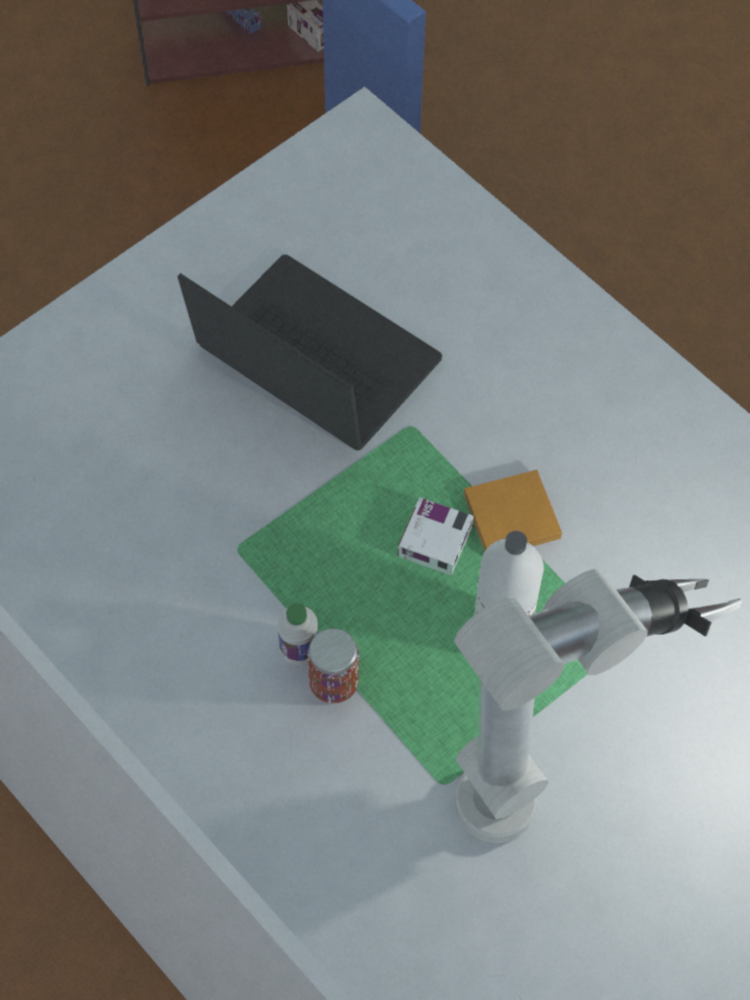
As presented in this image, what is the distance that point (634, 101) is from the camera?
432.3 centimetres

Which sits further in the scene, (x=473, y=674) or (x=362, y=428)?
(x=362, y=428)

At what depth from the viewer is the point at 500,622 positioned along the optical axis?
6.677 feet

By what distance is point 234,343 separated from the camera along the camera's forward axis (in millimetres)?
2825

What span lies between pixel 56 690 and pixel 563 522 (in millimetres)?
985

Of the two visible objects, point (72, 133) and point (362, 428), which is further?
point (72, 133)

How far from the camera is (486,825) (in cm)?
252.1

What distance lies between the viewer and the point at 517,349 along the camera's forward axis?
116.26 inches

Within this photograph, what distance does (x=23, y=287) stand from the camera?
4.04 meters

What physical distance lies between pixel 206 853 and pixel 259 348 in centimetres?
98.9

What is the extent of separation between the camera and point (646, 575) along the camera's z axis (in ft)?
9.03

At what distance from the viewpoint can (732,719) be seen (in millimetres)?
2639

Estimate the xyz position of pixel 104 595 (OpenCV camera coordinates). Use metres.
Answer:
(-0.417, 0.146, 2.730)

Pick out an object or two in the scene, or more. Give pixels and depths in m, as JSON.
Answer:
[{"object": "laptop", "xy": [322, 336], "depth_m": 2.947}]

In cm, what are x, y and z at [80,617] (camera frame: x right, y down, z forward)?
(-45.0, 18.0, 271.1)

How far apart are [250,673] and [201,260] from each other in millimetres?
772

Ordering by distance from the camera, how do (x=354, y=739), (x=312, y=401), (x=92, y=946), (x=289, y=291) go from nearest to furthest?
(x=354, y=739) < (x=312, y=401) < (x=289, y=291) < (x=92, y=946)

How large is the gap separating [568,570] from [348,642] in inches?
15.85
